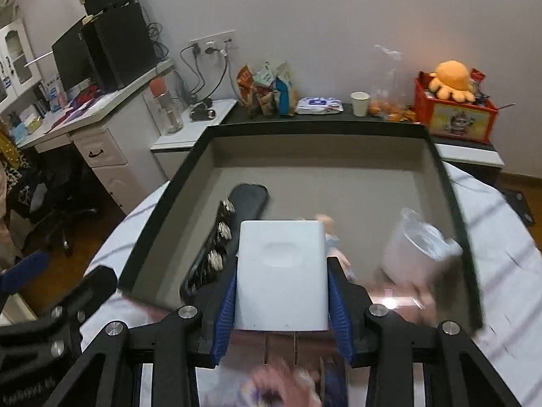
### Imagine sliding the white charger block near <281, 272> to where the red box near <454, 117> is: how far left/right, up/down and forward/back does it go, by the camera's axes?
right: 25.4 in / up: 13.4 in / forward: 25.1 in

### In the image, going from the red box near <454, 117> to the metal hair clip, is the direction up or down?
down

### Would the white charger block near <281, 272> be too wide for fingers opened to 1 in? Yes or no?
yes

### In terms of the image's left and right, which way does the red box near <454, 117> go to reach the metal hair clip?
left

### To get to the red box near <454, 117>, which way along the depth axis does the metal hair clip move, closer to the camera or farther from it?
farther

